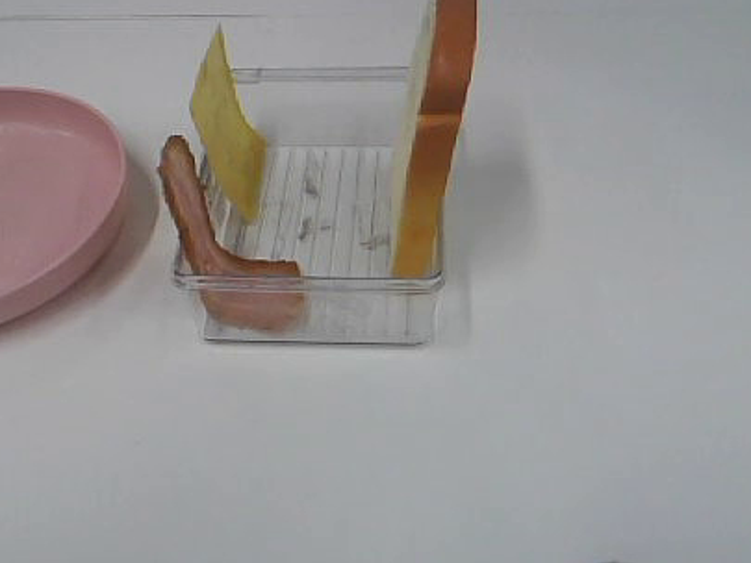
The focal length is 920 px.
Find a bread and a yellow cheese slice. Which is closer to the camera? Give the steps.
Bread: at (444, 58), depth: about 41.0 cm
Yellow cheese slice: at (234, 145), depth: about 53.2 cm
Depths: 41.0 < 53.2
Closer: bread
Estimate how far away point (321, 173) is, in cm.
56.9
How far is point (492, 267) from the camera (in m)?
0.51
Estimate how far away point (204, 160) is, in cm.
50.1
